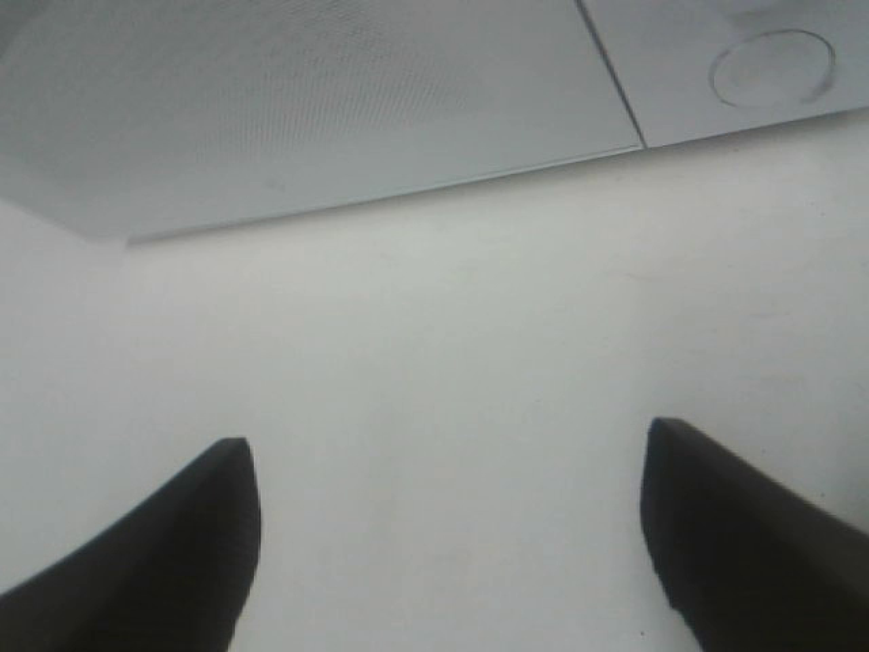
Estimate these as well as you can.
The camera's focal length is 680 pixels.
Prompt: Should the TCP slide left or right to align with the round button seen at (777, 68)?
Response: Right

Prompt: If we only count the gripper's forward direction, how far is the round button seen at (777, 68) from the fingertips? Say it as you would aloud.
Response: Twelve centimetres

